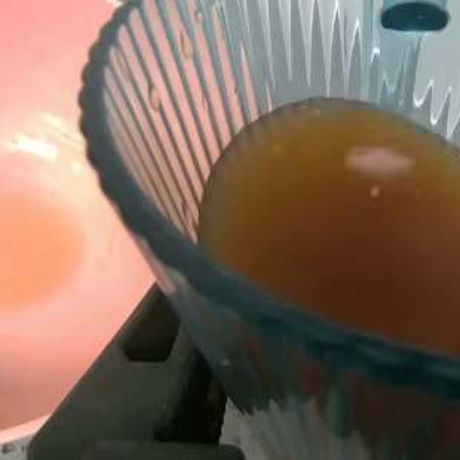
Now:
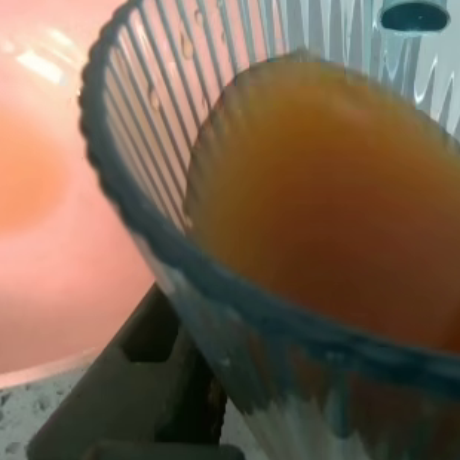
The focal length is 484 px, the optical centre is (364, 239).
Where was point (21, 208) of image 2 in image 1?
[51, 278]
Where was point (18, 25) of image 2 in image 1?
[28, 120]
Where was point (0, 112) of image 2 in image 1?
[24, 196]
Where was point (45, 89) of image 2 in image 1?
[58, 170]
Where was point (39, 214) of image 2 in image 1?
[67, 280]
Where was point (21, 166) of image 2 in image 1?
[47, 241]
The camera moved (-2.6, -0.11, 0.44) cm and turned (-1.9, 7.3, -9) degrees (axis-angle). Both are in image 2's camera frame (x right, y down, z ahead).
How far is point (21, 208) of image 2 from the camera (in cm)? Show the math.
Match in image 1: (51, 278)
Lens distortion: small
With the camera's turn undone = (51, 278) rotated by (1.9, -7.3, 9) degrees = (-46, 206)
Parallax in x = -46 - 21 = -67 px
Pixels from centre = -46 - 364 = -410 px
Depth = (focal length * move right - pixels from centre * move ahead) / parallax = (484 * (-2.6) - (-410) * 0.44) / (-67) = (-1258.4 - (-180.4)) / (-67) = -1078 / (-67) = 16.1 cm
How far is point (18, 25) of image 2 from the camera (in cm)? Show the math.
Match in image 1: (28, 120)
Lens distortion: too large to triangulate
Estimated depth: about 16.1 cm
